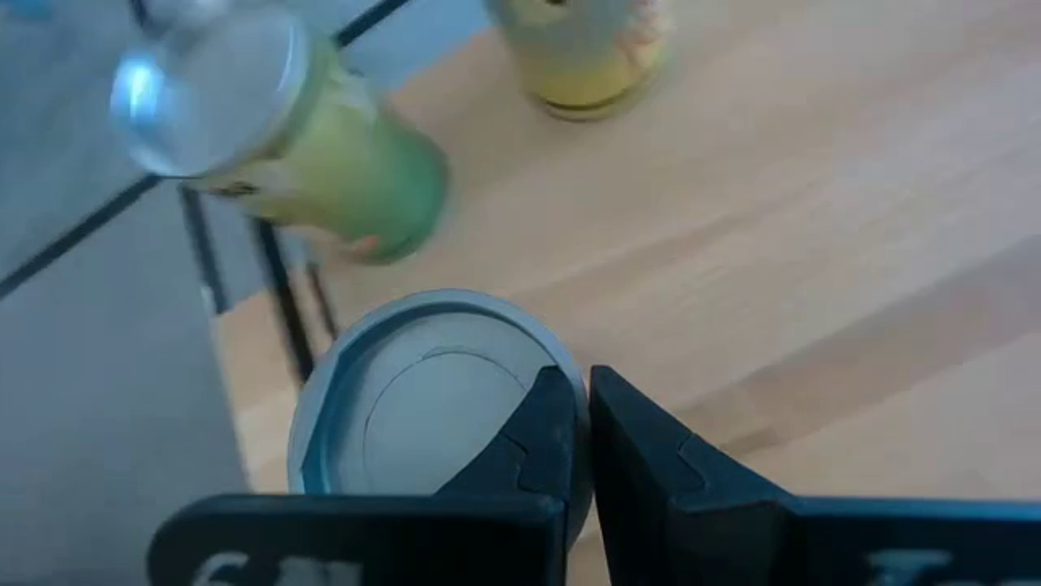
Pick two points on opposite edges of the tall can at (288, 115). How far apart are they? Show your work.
Physical size ≈ 6.2 cm
Endpoints: (248, 210), (322, 38)
Apparent size = √((322 − 248)² + (210 − 38)²) = 187 px
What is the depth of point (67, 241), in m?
1.801
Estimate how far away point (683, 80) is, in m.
0.217
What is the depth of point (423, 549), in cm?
3.6
